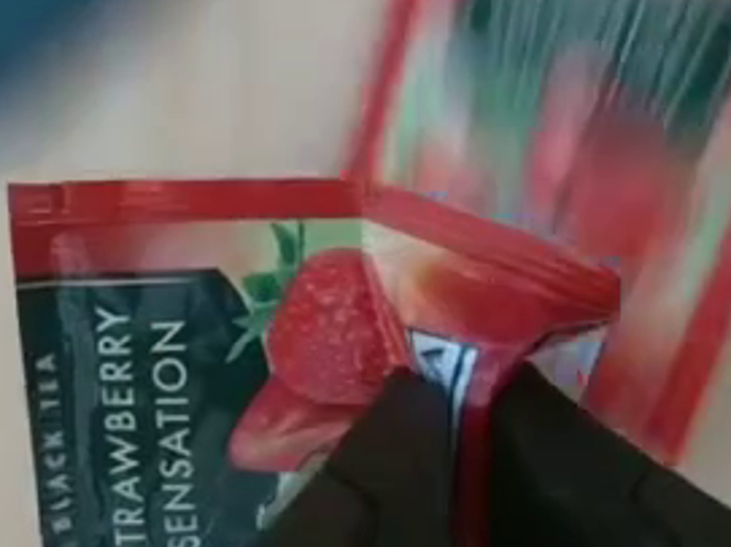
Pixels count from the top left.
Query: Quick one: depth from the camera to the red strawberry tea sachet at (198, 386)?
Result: 116 mm
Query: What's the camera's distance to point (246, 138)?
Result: 150 mm
